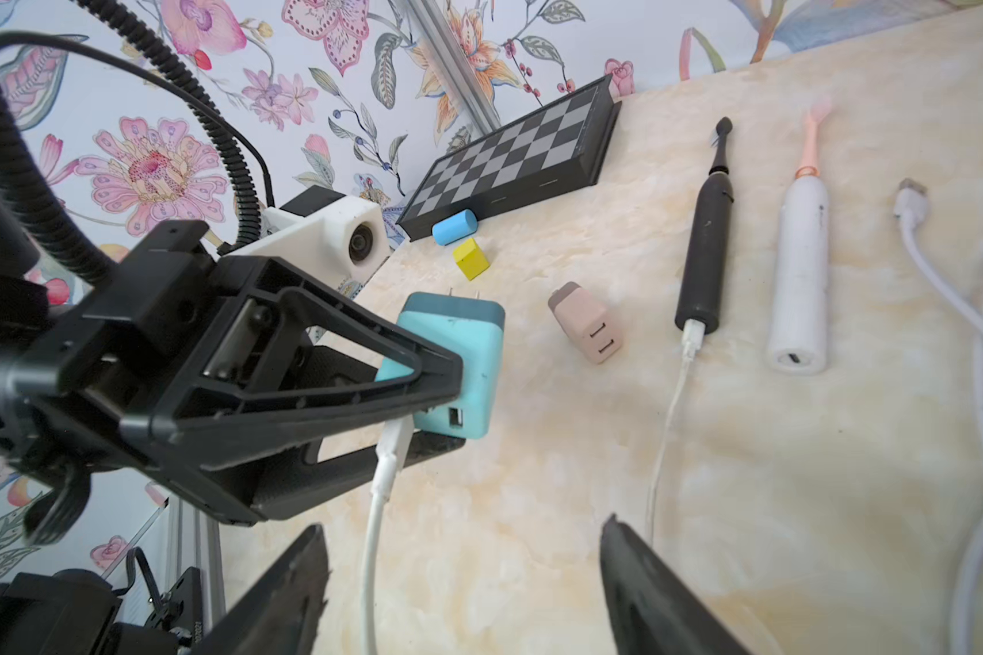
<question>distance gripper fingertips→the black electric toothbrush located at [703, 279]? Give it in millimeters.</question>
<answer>Around 235mm</answer>
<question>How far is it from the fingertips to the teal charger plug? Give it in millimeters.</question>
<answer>Around 70mm</answer>
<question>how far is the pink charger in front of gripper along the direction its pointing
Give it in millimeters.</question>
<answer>Around 180mm</answer>
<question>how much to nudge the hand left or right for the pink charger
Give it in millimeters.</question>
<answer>Right by 79mm</answer>
